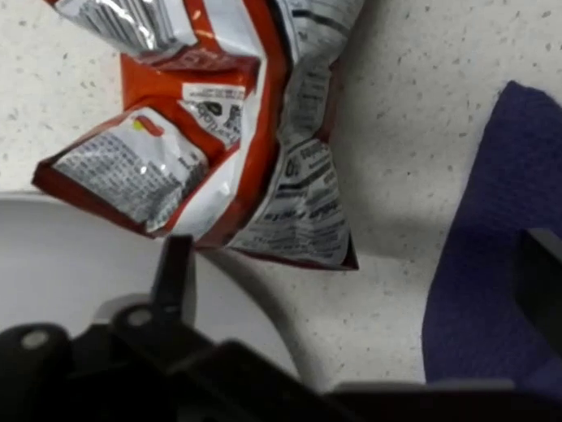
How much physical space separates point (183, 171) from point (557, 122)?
153 mm

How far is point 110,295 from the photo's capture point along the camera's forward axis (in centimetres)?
28.1

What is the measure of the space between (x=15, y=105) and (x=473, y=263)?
0.213 m

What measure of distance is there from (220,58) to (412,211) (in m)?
0.127

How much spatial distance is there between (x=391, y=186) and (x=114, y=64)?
0.131 meters

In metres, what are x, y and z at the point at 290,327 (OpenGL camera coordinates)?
(0.004, -0.057, -0.294)

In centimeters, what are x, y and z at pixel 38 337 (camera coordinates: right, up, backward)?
(-4.4, -2.3, -10.6)

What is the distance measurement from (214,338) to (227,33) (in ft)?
0.521

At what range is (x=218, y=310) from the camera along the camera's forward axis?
283mm

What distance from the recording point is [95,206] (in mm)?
198

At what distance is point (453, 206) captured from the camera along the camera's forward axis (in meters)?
0.274

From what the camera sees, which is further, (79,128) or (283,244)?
(79,128)

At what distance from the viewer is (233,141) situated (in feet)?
0.658

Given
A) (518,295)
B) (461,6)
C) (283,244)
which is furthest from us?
(461,6)

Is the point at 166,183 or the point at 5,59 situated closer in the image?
the point at 166,183

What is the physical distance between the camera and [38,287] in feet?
0.913

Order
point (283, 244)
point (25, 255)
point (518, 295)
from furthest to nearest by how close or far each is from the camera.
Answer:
point (25, 255) > point (283, 244) > point (518, 295)

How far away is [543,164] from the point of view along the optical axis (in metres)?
0.250

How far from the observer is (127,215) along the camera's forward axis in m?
0.200

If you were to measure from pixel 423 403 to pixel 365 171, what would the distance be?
0.176 m

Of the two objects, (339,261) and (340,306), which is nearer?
(339,261)

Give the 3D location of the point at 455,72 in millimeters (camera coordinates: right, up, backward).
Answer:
(72, 57, -250)

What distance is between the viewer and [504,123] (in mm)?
250
